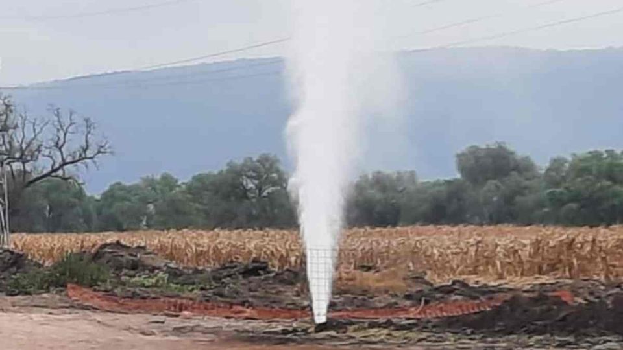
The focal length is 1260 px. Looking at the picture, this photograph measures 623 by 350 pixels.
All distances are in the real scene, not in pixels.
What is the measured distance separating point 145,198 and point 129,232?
1087 cm

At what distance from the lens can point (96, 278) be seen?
2427cm

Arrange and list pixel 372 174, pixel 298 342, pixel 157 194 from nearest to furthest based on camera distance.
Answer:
pixel 298 342 → pixel 372 174 → pixel 157 194

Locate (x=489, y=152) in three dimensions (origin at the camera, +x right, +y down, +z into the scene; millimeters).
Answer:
(8214, -1032, 58062)

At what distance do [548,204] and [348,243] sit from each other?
17643 millimetres

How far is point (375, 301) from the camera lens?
2031 cm

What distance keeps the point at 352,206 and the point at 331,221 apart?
2242 centimetres

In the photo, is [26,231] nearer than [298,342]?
No

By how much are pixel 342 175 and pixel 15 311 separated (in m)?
5.87

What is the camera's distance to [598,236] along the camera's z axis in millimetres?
26859

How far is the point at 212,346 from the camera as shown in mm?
13961

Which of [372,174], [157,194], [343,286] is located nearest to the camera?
[343,286]

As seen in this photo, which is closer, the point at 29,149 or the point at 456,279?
the point at 456,279

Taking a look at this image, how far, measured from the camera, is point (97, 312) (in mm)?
19219

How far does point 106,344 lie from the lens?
14.3 m

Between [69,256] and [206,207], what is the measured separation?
29.6 meters

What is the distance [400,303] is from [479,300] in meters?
1.24

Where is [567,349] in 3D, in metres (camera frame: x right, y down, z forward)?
(2.70, 1.84, 13.29)

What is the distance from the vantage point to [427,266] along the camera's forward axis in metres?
26.3

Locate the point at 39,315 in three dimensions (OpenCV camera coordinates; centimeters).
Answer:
(-403, 208, 1867)

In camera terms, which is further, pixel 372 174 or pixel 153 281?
pixel 372 174

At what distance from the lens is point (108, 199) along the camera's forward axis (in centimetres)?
6138

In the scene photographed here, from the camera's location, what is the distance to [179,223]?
5441 cm
